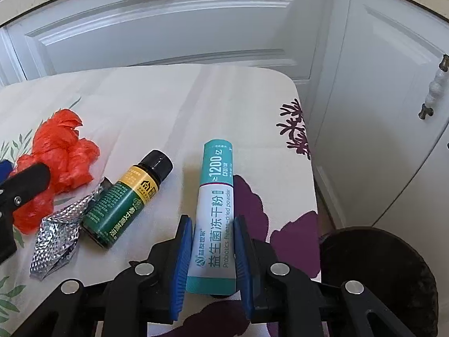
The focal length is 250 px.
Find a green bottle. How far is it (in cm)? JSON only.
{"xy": [125, 200], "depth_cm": 13.0}
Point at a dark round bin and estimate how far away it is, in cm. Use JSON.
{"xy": [395, 272], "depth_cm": 28.5}
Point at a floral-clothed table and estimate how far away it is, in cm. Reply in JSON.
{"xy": [141, 97], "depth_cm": 23.9}
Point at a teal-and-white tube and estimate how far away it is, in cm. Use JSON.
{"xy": [215, 212], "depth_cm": 12.2}
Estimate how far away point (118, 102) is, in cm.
23.7
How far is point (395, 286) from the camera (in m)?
0.282
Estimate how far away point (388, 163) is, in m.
0.415
